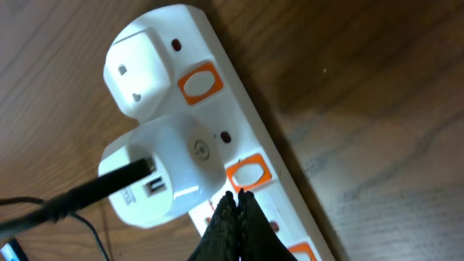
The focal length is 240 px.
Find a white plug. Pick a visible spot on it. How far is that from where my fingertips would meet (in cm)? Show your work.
Where the fingertips would meet: pixel (229, 215), depth ≈ 9.5 cm
White plug: pixel (172, 140), depth ≈ 10.2 cm
Forward = object depth - fingertip depth = 10.2 - 9.5 = 0.7 cm
Right of the fingertips ≈ -2.4 cm
Down from the fingertips ≈ -3.0 cm
Distance = √(forward² + right² + down²) = √(0.7² + (-2.4)² + (-3.0)²) = 3.9 cm
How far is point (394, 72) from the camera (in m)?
0.106
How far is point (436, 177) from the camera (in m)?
0.110
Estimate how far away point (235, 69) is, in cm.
13.9
